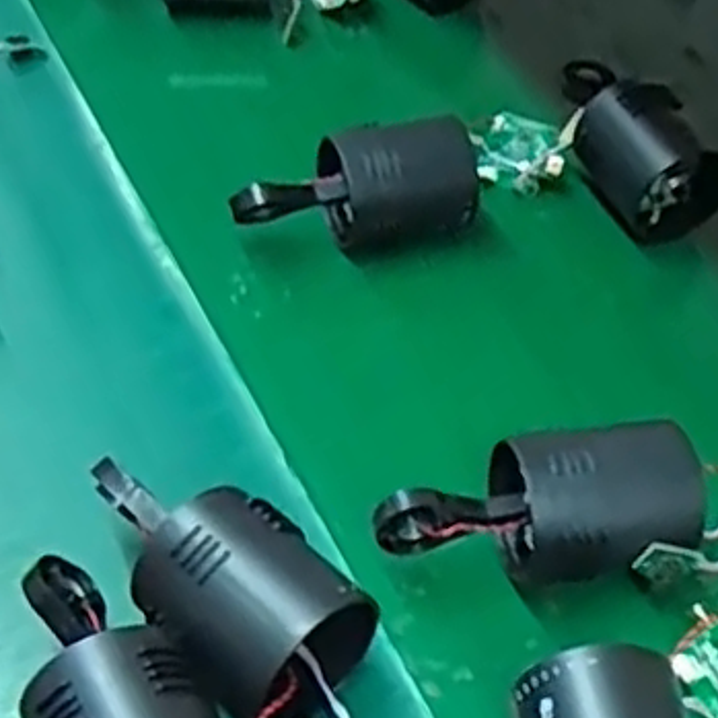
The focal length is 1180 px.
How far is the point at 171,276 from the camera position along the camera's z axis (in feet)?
1.81

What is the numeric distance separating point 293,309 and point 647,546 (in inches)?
9.92

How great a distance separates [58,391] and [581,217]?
0.29 m

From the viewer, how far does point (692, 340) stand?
0.69 metres

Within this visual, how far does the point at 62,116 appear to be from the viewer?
24.56 inches

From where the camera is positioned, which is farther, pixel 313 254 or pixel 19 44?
pixel 19 44

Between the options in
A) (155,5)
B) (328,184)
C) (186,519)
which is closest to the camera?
(186,519)

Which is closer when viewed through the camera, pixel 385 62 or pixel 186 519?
pixel 186 519

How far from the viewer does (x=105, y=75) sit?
2.460 ft

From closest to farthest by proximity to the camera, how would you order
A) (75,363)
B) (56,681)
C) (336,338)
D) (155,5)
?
1. (56,681)
2. (75,363)
3. (336,338)
4. (155,5)

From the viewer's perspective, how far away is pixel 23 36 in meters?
0.65

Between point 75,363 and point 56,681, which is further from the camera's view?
point 75,363

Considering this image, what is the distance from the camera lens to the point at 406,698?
39.6cm

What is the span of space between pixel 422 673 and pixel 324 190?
0.25 metres

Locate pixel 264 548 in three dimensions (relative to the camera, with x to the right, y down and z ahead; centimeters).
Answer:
(-3.1, 6.1, 38.0)

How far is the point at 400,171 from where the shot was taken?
554 mm

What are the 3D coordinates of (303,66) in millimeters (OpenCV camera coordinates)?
(-34, -180, 745)

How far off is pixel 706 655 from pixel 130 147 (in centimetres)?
50.9

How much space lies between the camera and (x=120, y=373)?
50.7 cm

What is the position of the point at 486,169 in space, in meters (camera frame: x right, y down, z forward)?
(0.066, -0.098, 0.626)

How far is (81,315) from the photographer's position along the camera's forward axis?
0.54m

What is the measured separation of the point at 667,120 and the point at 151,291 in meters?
0.27

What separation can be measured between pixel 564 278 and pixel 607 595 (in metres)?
0.25
